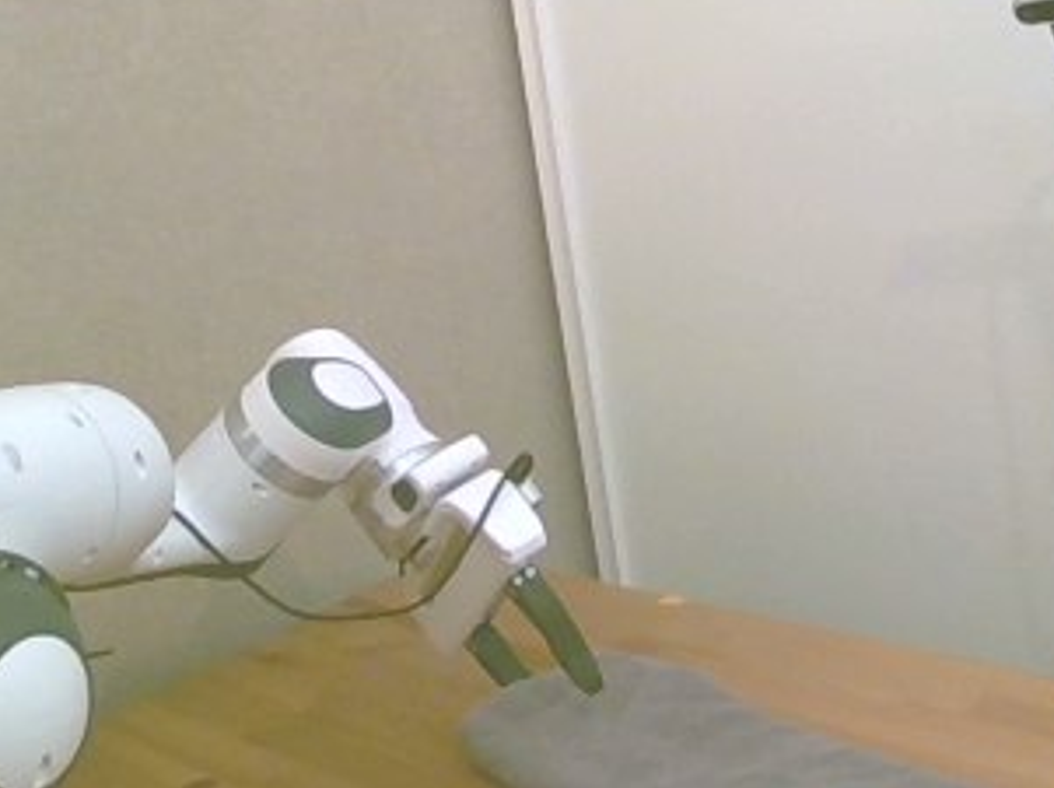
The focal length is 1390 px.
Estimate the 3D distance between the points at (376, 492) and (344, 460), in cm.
6.0
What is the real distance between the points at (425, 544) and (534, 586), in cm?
9.4
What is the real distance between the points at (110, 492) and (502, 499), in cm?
29.4
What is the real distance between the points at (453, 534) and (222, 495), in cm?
16.3
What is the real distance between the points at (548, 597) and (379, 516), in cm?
14.1
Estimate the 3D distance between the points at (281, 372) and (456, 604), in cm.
22.3
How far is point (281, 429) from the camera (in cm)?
93.8
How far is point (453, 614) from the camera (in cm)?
105.8
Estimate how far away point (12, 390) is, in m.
0.744
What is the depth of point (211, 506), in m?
0.964
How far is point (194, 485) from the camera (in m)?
0.967
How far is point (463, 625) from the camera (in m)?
1.055
